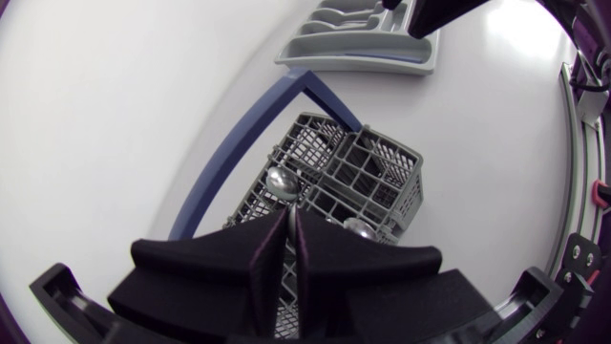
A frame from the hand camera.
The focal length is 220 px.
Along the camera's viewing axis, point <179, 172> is 0.659 m out.
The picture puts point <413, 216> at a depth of 0.230 m.
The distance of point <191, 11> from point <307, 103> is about 0.515 m.
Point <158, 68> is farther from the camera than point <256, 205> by 0.305 m.
